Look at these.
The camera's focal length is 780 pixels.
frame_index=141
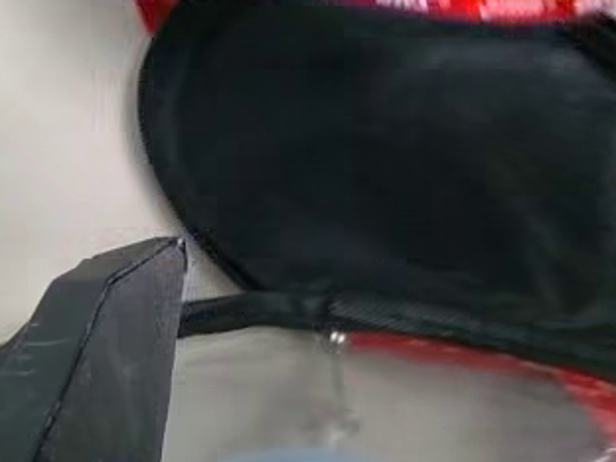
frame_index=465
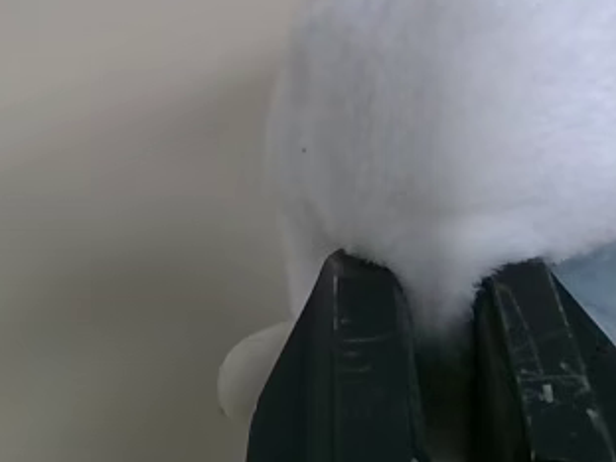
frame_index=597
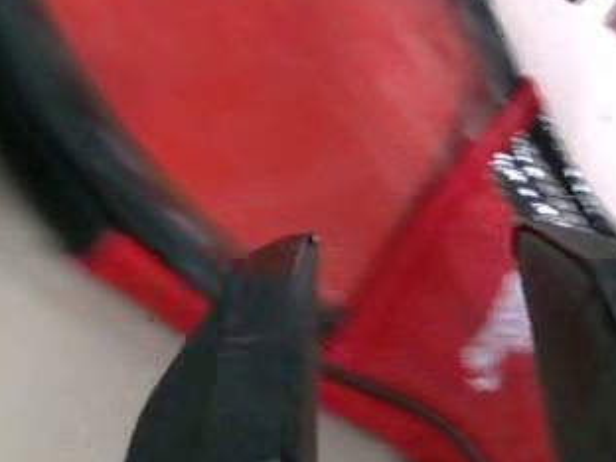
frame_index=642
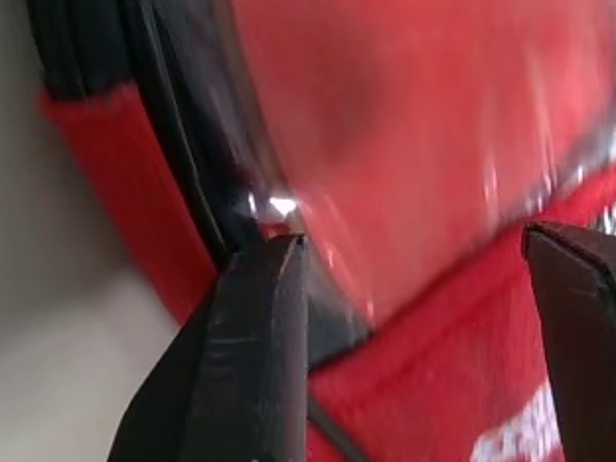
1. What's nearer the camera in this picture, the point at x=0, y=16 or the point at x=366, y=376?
point at x=0, y=16
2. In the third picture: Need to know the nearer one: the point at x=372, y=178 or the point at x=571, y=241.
point at x=571, y=241
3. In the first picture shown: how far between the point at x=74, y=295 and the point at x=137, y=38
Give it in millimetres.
205
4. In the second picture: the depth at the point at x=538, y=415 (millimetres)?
63
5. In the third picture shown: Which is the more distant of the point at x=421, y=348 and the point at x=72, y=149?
point at x=421, y=348
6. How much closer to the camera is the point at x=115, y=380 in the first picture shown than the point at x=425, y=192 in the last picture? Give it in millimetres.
49
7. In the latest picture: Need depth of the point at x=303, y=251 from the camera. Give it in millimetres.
93
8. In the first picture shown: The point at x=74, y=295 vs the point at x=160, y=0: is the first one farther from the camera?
No
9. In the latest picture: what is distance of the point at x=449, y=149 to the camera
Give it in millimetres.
129
